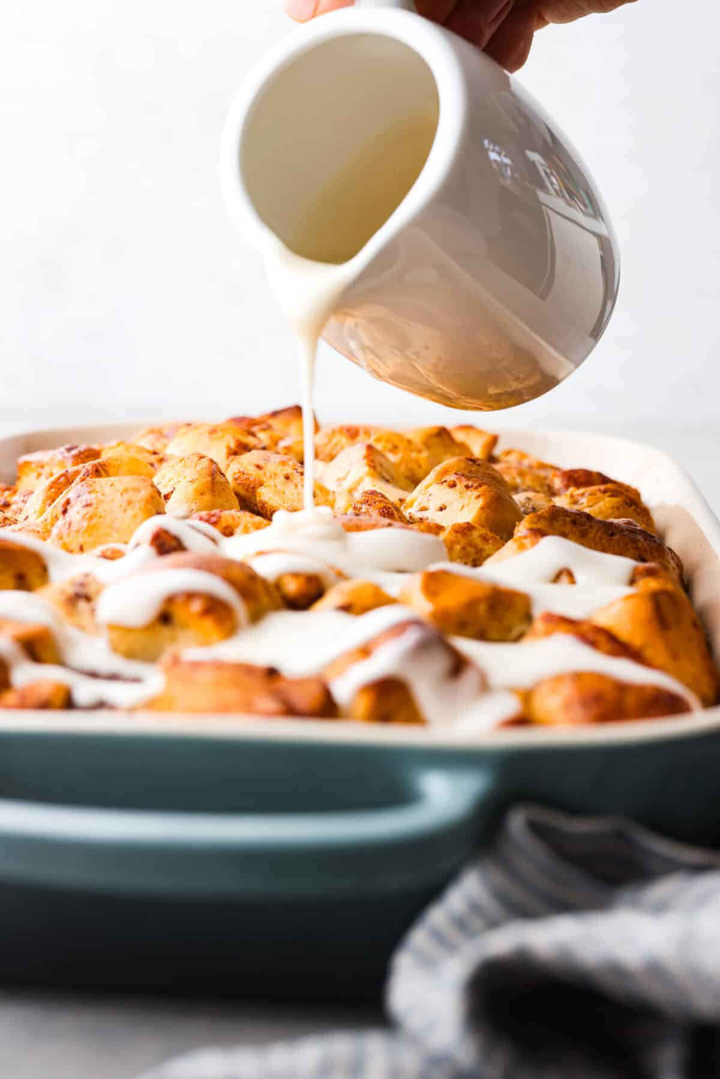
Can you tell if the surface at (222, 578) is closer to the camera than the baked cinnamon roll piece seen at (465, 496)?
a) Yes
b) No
a)
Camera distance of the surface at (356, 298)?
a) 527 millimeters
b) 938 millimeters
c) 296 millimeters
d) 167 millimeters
a)
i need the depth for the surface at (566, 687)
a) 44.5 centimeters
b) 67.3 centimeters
a)
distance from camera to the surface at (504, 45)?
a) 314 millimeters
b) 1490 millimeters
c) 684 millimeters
c)
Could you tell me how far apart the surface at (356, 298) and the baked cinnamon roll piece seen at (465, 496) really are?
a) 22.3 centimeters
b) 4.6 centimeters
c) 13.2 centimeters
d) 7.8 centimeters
d)
